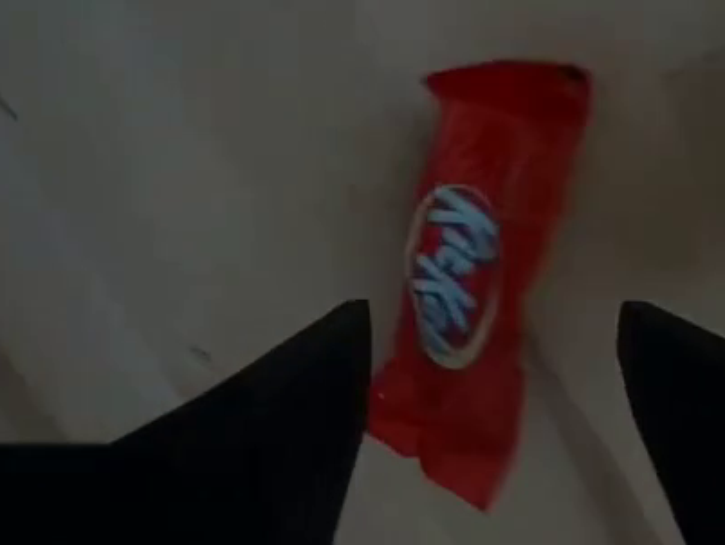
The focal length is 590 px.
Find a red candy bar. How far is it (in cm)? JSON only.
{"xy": [516, 103], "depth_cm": 10.8}
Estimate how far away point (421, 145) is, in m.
0.126
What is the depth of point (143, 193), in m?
0.140
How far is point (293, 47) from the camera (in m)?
0.125
